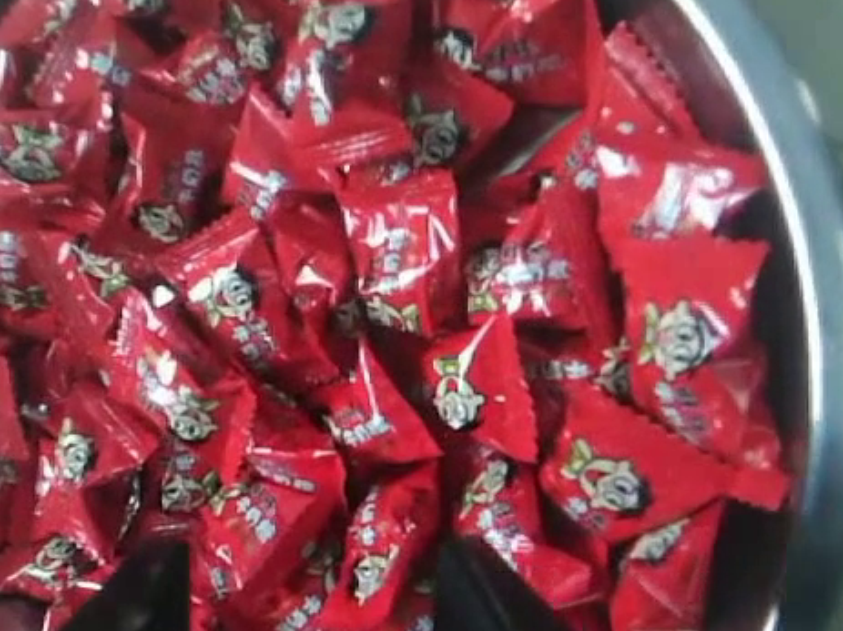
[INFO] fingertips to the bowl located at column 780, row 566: 0.072m
